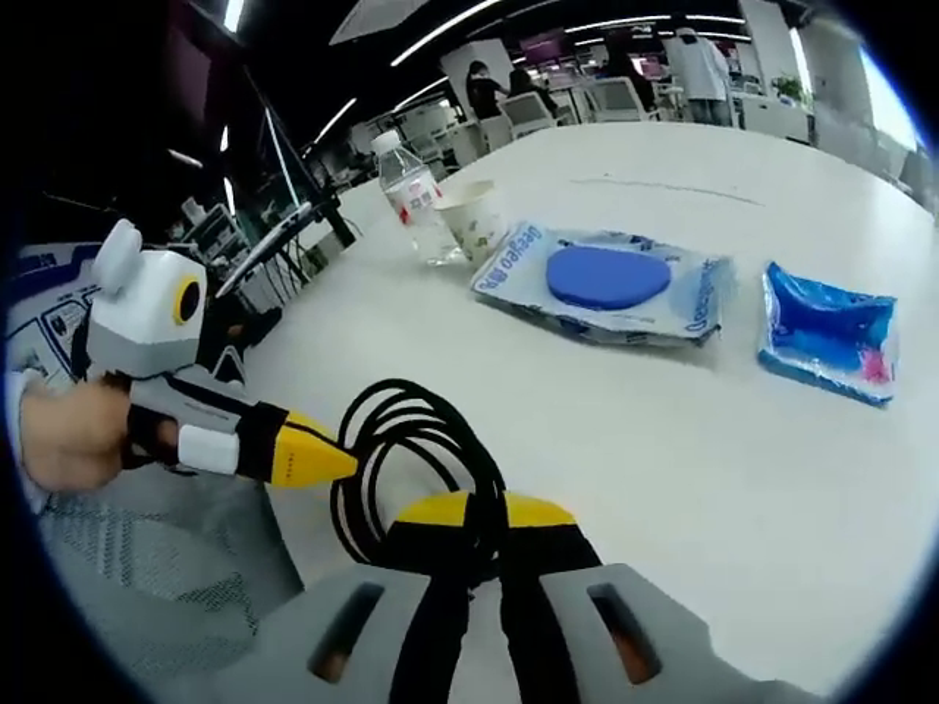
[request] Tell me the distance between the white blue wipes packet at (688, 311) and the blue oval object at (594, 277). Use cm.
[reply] about 8.1 centimetres
